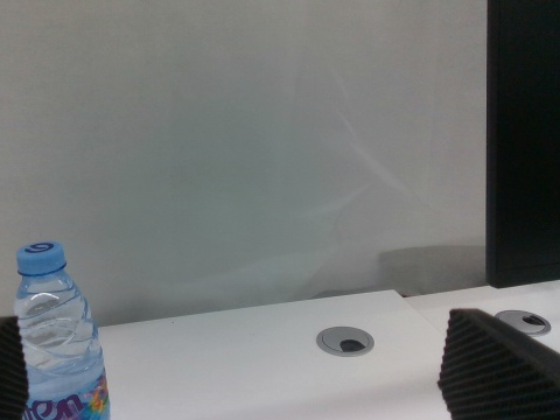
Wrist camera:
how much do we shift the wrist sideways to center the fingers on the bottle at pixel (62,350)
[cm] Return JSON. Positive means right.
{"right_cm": -10.9}
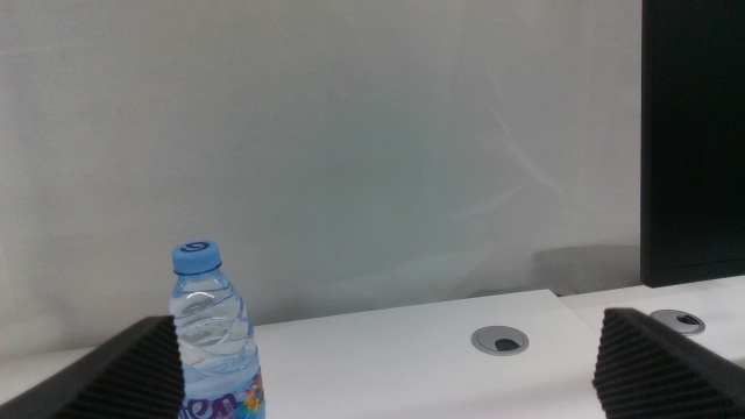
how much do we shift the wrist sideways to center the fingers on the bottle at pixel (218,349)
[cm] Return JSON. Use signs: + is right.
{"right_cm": -10.9}
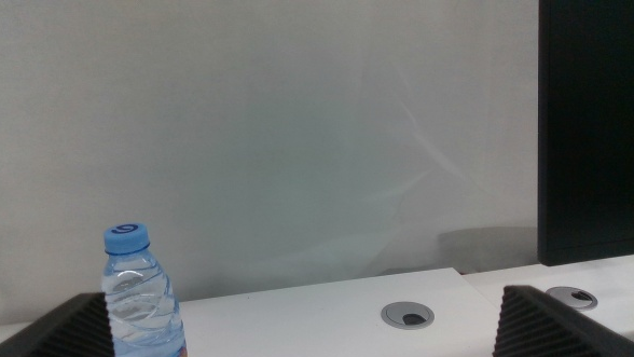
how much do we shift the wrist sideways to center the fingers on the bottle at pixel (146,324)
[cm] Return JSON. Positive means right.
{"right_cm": -10.9}
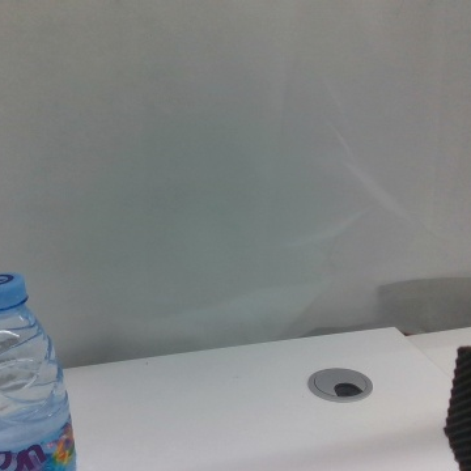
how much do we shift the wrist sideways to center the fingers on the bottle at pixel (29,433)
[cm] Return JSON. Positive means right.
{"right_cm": -10.8}
